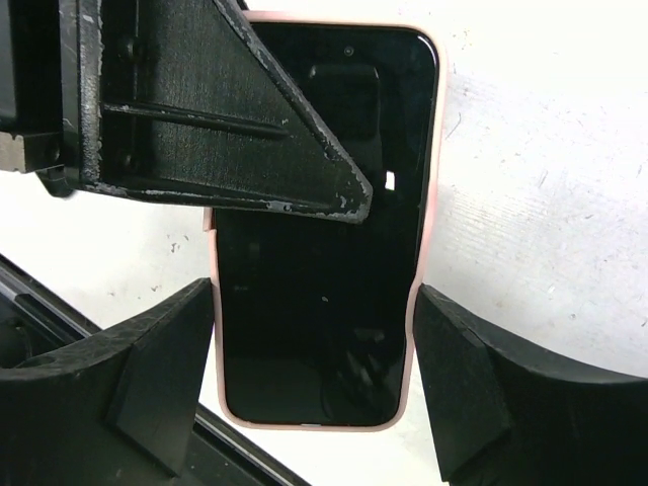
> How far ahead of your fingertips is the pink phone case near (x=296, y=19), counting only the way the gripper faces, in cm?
3.9 centimeters or so.
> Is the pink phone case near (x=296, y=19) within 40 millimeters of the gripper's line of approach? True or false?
false
